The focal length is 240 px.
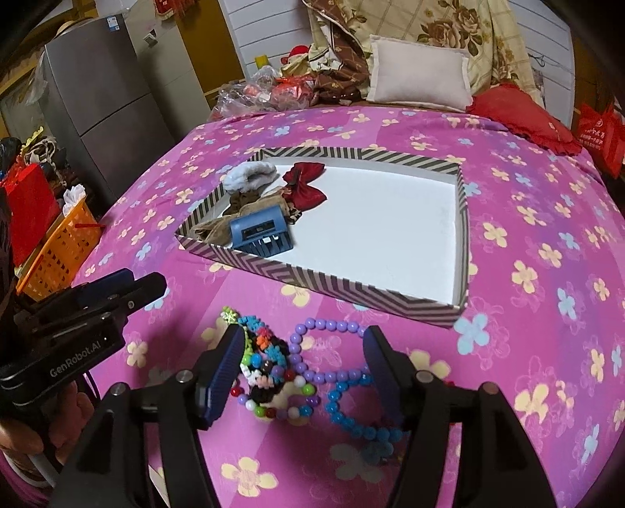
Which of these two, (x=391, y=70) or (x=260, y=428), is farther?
(x=391, y=70)

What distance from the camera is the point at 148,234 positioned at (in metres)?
0.380

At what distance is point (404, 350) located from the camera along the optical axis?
170 mm

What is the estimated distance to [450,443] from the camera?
11.2cm

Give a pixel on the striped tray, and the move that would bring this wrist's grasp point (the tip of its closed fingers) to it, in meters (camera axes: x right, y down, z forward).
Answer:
(351,291), offset (0.039, -0.017, 0.059)

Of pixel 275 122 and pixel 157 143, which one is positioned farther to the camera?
pixel 157 143

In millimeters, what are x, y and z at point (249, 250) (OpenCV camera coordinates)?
(-55, -18, 249)

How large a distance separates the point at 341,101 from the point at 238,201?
28.19 inches

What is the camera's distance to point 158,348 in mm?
221

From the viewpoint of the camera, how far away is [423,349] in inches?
6.51

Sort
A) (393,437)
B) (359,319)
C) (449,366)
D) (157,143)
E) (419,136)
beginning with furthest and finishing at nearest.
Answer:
(157,143)
(419,136)
(359,319)
(449,366)
(393,437)

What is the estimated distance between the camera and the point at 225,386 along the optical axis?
8.2 cm

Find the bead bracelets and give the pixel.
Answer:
[312,367]

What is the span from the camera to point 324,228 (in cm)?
27.4

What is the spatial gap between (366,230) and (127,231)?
1.594 feet

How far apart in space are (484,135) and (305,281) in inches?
21.82

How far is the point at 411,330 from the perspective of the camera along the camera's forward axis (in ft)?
0.585

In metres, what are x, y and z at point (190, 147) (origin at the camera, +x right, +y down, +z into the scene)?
(-0.358, -0.388, 0.642)

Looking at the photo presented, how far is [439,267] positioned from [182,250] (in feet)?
1.074
